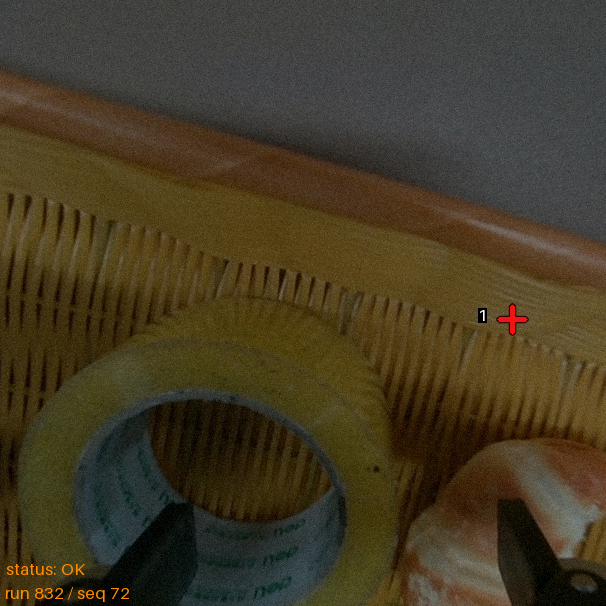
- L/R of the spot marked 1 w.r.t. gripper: Right.
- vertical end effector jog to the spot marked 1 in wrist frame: Up by 6.0 cm.
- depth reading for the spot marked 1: 16.1 cm.
